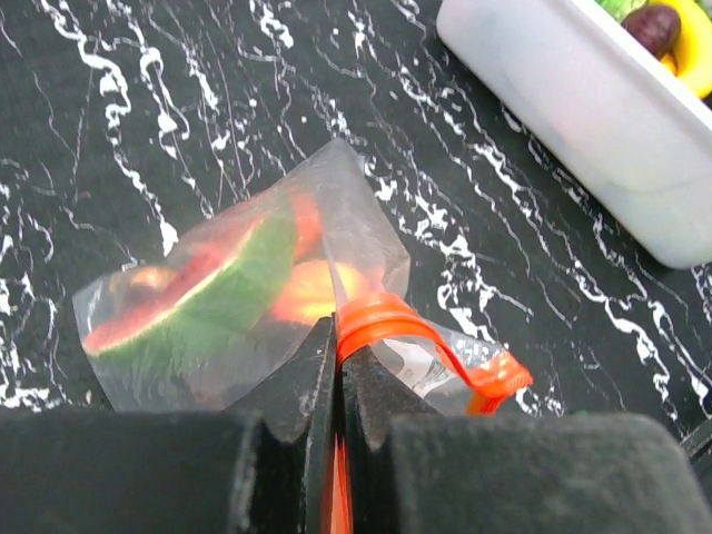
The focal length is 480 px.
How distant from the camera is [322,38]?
49.5cm

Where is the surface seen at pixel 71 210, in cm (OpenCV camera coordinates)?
(-21.6, -4.3, 35.8)

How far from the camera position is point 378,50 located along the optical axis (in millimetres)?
508

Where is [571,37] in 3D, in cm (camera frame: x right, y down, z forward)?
(18.0, -19.2, 40.5)

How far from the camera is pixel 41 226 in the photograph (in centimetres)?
34.8

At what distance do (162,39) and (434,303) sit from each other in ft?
1.140

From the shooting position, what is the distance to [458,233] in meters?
0.442

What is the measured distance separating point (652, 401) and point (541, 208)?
200 millimetres

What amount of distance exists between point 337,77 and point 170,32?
162mm

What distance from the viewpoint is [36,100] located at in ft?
1.264

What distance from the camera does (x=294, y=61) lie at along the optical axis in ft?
1.550

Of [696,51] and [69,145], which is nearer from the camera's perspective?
[69,145]

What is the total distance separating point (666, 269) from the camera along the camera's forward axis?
491mm

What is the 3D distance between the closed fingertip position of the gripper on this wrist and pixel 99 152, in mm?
328

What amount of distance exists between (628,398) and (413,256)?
22.4 centimetres

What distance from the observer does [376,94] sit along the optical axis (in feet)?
1.585

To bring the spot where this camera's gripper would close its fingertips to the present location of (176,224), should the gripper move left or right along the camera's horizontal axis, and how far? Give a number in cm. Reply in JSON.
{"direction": "left", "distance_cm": 13.6}

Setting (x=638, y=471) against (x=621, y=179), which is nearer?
(x=638, y=471)

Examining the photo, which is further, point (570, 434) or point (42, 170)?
point (42, 170)

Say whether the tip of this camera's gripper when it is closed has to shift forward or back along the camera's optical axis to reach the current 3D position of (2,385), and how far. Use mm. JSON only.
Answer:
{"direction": "forward", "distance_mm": 153}

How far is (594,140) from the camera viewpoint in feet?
1.474

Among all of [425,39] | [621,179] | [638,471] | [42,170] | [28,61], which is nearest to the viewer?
[638,471]

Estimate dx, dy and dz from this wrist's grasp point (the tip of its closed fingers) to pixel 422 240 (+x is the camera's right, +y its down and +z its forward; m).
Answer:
(0.064, -0.043, 0.280)

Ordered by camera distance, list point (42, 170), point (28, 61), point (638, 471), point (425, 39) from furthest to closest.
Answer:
1. point (425, 39)
2. point (28, 61)
3. point (42, 170)
4. point (638, 471)

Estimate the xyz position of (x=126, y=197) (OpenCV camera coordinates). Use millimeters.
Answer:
(-181, -55, 373)

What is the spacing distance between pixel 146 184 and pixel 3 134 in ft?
0.377

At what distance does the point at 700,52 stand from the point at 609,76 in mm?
153
